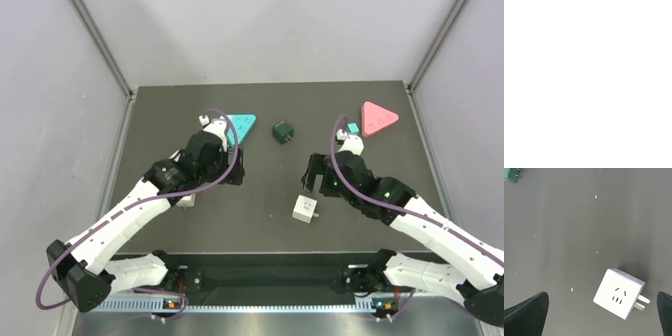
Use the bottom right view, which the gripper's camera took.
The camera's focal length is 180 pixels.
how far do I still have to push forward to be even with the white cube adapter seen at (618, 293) 2.8 inches
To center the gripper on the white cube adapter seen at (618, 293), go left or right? right
